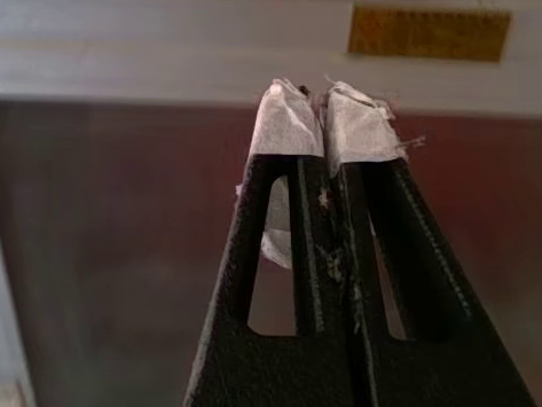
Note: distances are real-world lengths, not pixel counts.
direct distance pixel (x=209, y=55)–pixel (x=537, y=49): 19 cm
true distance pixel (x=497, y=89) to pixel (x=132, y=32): 22 cm
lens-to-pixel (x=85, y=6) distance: 41 cm
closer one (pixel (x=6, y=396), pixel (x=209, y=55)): pixel (x=209, y=55)
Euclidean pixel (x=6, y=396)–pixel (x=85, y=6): 39 cm
